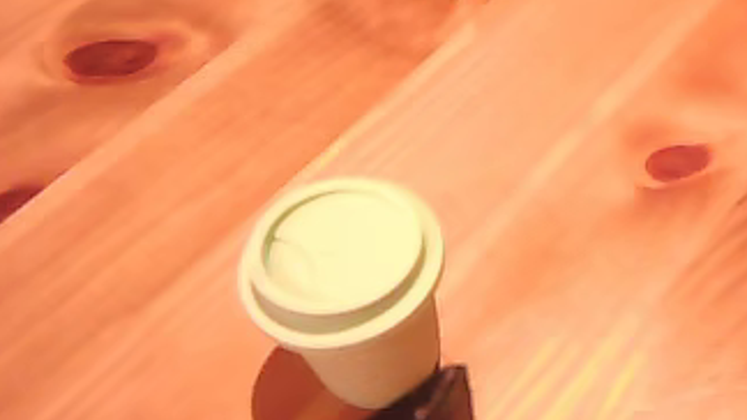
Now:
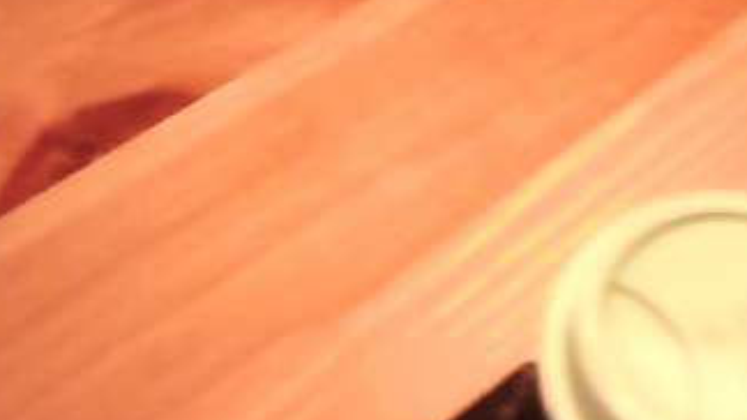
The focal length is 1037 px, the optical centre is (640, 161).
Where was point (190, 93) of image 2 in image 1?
[37, 186]
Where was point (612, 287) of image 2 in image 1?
[270, 239]
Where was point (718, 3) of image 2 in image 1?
[393, 67]
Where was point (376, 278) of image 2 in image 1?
[170, 277]
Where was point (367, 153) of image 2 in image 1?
[158, 203]
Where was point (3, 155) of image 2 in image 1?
out of view
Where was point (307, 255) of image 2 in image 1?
[124, 271]
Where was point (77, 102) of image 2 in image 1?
out of view
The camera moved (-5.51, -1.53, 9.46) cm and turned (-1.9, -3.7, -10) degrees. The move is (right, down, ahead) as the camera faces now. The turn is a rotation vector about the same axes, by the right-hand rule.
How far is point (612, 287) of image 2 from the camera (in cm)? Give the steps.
Match in image 1: (270, 239)
Lens distortion: small
With the camera's turn undone = (270, 239) rotated by (1.9, 3.7, 10) degrees = (339, 145)
Shift in x = 339 - 612 = -273 px
Pixels from centre = 339 - 640 = -301 px
Depth = (focal length · move right - pixels from centre · move ahead) / shift = (1037 · (-5.51) - (-301) · 9.46) / (-273) = (-5713.87 - (-2847.46)) / (-273) = -2866.41 / (-273) = 10.5 cm
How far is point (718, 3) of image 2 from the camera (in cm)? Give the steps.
Match in image 1: (393, 67)
Lens distortion: small
With the camera's turn undone = (393, 67) rotated by (1.9, 3.7, 10) degrees = (484, -2)
Shift in x = 484 - 718 = -234 px
Pixels from centre = 484 - 640 = -156 px
Depth = (focal length · move right - pixels from centre · move ahead) / shift = (1037 · (-5.51) - (-156) · 9.46) / (-234) = (-5713.87 - (-1475.76)) / (-234) = -4238.11 / (-234) = 18.1 cm
